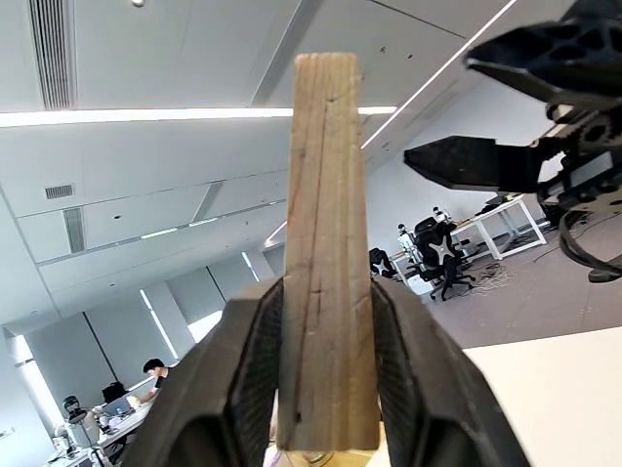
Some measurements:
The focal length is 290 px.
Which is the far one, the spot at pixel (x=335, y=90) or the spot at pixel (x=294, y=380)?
Looks like the spot at pixel (x=335, y=90).
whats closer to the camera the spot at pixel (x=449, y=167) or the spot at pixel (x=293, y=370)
The spot at pixel (x=293, y=370) is in front.
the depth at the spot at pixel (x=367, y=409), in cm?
7.7 cm, roughly.
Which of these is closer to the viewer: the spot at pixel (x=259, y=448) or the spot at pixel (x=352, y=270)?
It looks like the spot at pixel (x=259, y=448) is nearer.
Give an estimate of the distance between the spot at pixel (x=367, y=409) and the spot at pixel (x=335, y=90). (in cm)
roughly 11.5 cm
